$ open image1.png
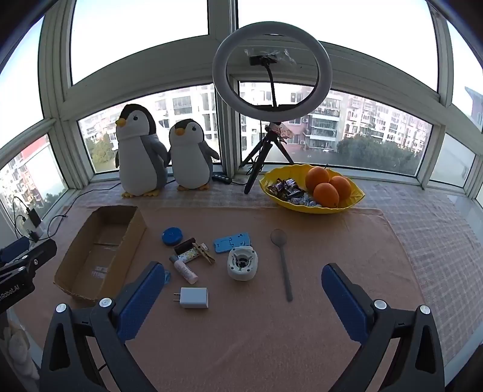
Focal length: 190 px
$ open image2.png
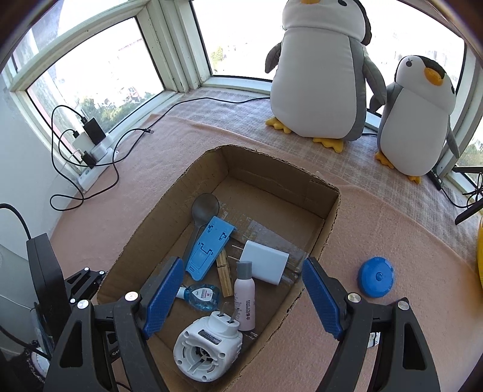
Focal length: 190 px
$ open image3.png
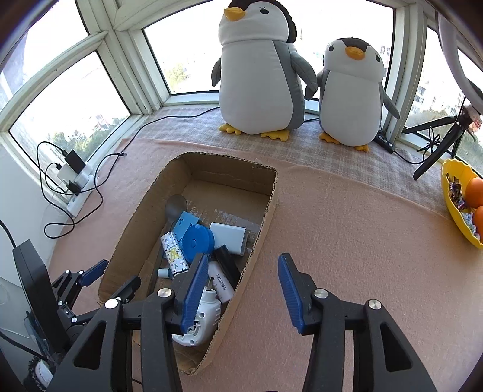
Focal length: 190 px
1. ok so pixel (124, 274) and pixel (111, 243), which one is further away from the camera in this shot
Pixel (111, 243)
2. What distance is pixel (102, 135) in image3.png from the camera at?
453 millimeters
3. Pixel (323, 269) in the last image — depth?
215 millimeters
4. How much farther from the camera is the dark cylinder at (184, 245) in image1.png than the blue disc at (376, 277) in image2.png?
222 millimeters
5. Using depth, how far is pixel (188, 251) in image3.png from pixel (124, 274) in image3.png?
113 millimeters
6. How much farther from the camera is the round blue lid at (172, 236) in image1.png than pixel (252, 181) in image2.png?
152 millimeters
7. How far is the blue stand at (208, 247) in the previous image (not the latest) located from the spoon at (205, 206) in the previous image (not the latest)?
55 millimeters
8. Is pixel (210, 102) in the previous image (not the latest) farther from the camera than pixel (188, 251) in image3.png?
Yes
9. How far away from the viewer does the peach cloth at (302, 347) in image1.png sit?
229 millimeters
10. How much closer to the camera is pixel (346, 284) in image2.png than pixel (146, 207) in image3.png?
69 millimeters
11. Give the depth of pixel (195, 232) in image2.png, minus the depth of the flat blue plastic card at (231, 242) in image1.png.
-175 millimeters
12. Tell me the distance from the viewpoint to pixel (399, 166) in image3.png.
270 millimeters
